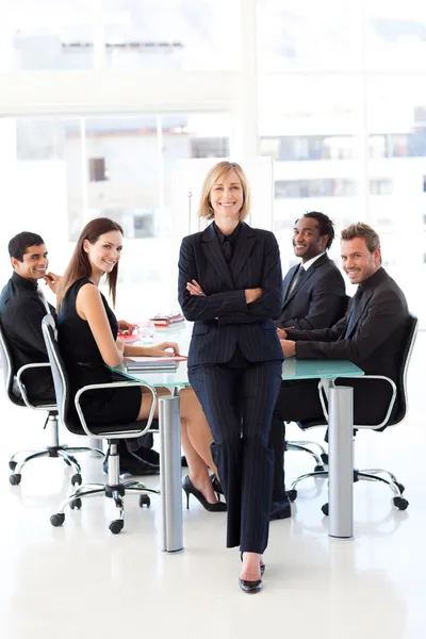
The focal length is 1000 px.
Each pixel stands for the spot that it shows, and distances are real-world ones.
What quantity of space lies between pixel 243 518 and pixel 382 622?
25.8 inches

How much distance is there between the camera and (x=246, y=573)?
3811 mm

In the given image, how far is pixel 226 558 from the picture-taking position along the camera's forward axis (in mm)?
4199

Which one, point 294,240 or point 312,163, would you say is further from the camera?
point 312,163

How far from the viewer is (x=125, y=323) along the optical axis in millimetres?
5867

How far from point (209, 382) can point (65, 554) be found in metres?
1.06

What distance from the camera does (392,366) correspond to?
465 centimetres

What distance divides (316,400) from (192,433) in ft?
2.06

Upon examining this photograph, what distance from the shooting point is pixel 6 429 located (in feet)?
23.0

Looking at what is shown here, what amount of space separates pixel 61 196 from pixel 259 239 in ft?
20.1

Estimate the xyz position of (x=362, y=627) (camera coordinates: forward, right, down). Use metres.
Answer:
(3.46, 0.52, 1.07)

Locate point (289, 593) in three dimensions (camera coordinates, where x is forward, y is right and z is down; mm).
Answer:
(3781, 289, 1042)

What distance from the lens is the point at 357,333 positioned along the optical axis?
181 inches

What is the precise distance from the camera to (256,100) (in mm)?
9812

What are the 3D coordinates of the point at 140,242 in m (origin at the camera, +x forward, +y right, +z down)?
(10.12, -0.74, -0.79)

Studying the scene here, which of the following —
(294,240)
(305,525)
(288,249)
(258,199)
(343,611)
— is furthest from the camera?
(288,249)

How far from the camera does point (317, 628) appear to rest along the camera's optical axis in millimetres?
3455

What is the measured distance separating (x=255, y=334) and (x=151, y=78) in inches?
246

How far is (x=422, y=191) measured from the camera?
10477mm

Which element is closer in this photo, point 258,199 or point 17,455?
point 17,455

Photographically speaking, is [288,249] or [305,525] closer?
[305,525]

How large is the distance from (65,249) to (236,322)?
627cm

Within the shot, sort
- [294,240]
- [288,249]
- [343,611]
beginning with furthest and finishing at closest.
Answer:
[288,249] > [294,240] > [343,611]
